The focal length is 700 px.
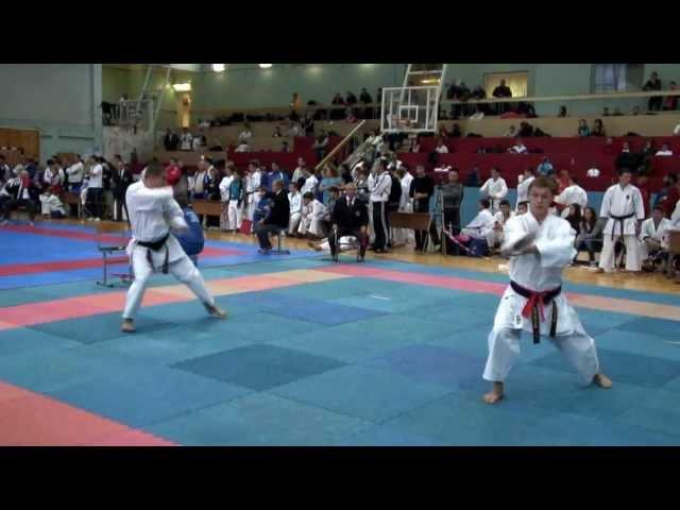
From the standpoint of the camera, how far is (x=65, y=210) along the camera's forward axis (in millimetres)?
19297

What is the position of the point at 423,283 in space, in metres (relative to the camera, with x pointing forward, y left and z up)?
(9.77, -1.16, -0.39)

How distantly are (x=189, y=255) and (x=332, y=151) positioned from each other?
1258 cm

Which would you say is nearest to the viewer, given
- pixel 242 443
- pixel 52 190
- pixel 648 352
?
pixel 242 443

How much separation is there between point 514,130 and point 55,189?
12640 mm

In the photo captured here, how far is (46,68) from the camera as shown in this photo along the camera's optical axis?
2433 centimetres

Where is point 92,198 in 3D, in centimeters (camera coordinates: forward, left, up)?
(1891, 667, 153)

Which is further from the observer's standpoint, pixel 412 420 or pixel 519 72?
pixel 519 72

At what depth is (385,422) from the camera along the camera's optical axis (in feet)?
14.1

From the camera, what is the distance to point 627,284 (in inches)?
403

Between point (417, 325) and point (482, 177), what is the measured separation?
407 inches

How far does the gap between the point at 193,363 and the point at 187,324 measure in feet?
4.60

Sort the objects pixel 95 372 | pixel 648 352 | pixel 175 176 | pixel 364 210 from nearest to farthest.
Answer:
pixel 95 372 < pixel 648 352 < pixel 175 176 < pixel 364 210

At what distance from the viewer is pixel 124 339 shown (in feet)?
20.4

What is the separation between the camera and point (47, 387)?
4855 millimetres

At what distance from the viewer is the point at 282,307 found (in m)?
7.77

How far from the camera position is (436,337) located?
21.7 feet

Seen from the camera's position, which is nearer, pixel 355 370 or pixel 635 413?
pixel 635 413

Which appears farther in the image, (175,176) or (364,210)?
(364,210)

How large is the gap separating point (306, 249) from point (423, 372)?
8241 mm

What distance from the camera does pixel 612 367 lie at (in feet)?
18.8

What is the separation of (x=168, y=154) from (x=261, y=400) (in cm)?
2209

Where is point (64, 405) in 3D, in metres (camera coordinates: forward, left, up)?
(4.48, 1.77, -0.96)
